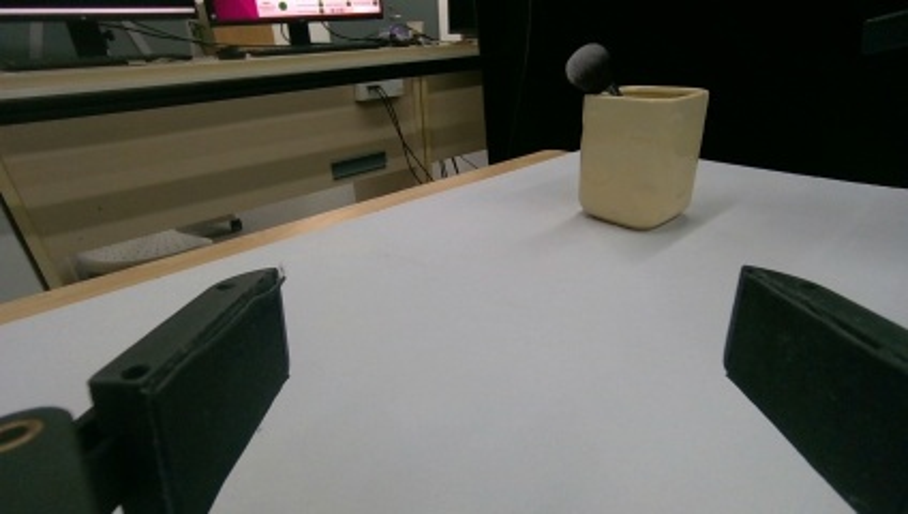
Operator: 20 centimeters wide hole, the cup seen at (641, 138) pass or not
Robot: yes
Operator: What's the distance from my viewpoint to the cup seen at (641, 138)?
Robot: It's roughly 14 inches from the lens.
